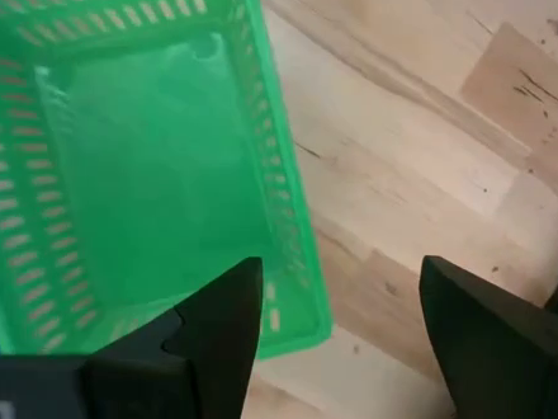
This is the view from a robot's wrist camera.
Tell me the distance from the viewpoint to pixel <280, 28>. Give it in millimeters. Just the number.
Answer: 193
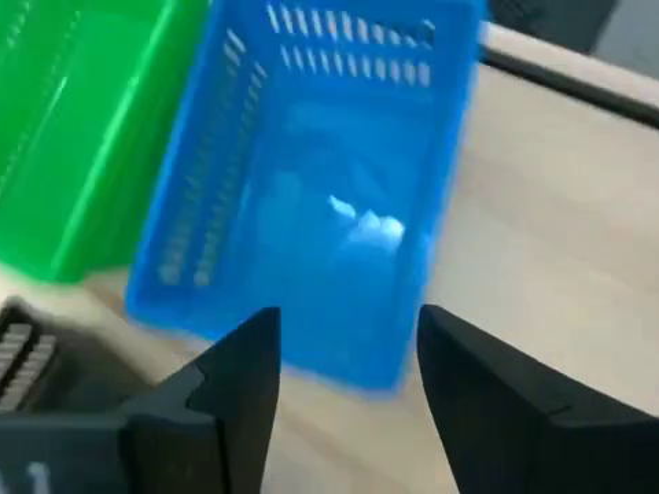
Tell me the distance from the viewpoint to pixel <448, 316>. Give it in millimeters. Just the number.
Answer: 99
